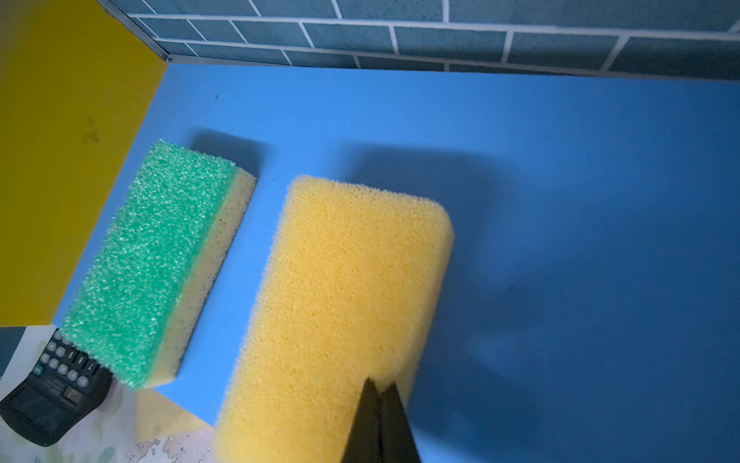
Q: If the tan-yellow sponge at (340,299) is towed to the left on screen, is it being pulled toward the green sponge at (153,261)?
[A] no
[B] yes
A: [B]
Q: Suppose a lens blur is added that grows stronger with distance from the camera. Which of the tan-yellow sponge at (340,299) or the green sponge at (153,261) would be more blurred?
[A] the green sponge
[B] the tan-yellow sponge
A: [A]
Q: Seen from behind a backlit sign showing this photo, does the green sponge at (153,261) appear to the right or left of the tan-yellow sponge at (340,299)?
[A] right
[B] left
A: [A]
